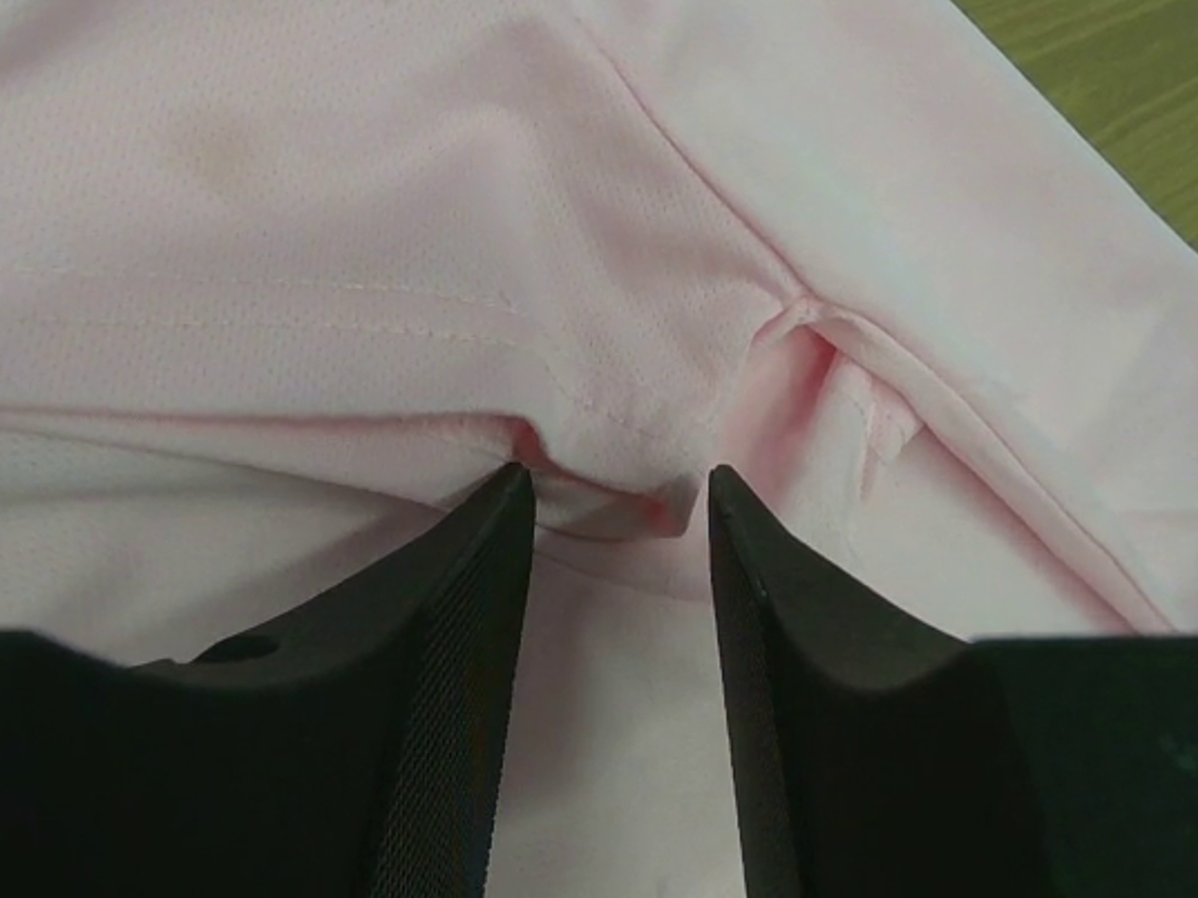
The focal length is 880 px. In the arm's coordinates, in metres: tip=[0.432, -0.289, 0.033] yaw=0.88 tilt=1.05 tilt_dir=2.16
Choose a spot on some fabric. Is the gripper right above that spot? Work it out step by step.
Fabric: at (381, 164)
Where the gripper would land: (603, 484)
Error right in the picture ≈ -0.040 m
Error up in the picture ≈ 0.051 m
Picture right, in the arm's axes = (cos(yaw), sin(yaw)) = (cos(0.88), sin(0.88)) = (0.637, 0.771)
Picture up, in the arm's axes = (-sin(yaw), cos(yaw)) = (-0.771, 0.637)
Move = error right * picture right + error up * picture up = -0.040 * (0.637, 0.771) + 0.051 * (-0.771, 0.637) = (-0.065, 0.002) m
New position = tip + move = (0.432, -0.289) + (-0.065, 0.002) = (0.367, -0.287) m
Length of the move = sqrt((-0.065)^2 + 0.002^2) = 0.065 m
Lined up (within 0.02 m)? 0.065 >= 0.02, so no
